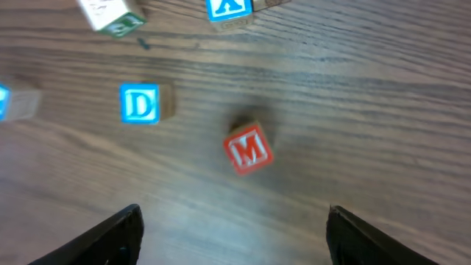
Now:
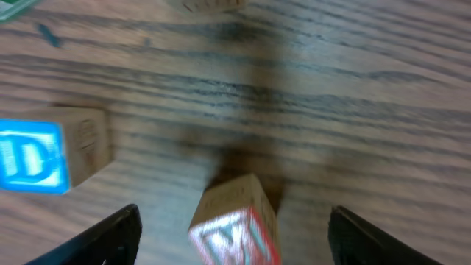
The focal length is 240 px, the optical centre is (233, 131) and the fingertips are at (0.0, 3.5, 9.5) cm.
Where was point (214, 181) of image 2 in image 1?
[233, 126]
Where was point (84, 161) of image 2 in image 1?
[163, 109]
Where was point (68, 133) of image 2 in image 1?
[159, 91]
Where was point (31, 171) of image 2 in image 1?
[140, 111]
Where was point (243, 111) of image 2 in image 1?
[250, 82]
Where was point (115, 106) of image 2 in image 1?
[177, 82]
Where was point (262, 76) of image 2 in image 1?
[260, 62]
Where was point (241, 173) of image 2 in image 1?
[250, 120]
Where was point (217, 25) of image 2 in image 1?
[235, 35]
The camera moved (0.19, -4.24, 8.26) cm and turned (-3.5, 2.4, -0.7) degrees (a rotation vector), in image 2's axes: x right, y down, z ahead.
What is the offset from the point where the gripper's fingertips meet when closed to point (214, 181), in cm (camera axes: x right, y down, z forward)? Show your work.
In image 1: (233, 126)
Lens distortion: small
Without the rotation = (233, 126) rotated by (3.5, -2.4, 0.7) degrees = (223, 111)
Disparity in y = 111 - 181 = -70 px
Pixels from centre = 111 - 131 = -20 px
Depth = (focal length * move down - pixels from centre * move ahead) / disparity = (240 * (-4.24) - (-20) * 8.26) / (-70) = (-1017.6 - (-165.2)) / (-70) = -852.4 / (-70) = 12.2 cm
Right of the camera = (x - centre x) * depth / focal length = (214 - 233) * 12.2 / 240 = -1.0 cm
Down from the camera = (y - centre y) * depth / focal length = (181 - 131) * 12.2 / 240 = 2.5 cm
From the fingertips = (right, down, depth) - fingertips = (-1.0, 2.5, 12.2) - (0.0, 3.5, 9.5) = (-1.0, -1.0, 2.7) cm
Is that point where the fingertips would close? no
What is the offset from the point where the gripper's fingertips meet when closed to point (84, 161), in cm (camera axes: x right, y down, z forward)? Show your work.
In image 1: (163, 109)
Lens distortion: small
Without the rotation = (163, 109) rotated by (3.5, -2.4, 0.7) degrees = (152, 93)
Disparity in x = 152 - 84 = 68 px
Pixels from centre = 152 - 233 = -81 px
Depth = (focal length * move right - pixels from centre * move ahead) / disparity = (240 * 0.19 - (-81) * 8.26) / 68 = (45.6 - (-669.06)) / 68 = 714.66 / 68 = 10.5 cm
Right of the camera = (x - centre x) * depth / focal length = (84 - 233) * 10.5 / 240 = -6.5 cm
Down from the camera = (y - centre y) * depth / focal length = (161 - 131) * 10.5 / 240 = 1.3 cm
From the fingertips = (right, down, depth) - fingertips = (-6.5, 1.3, 10.5) - (0.0, 3.5, 9.5) = (-6.5, -2.2, 1.0) cm
Is that point where the fingertips would close? no
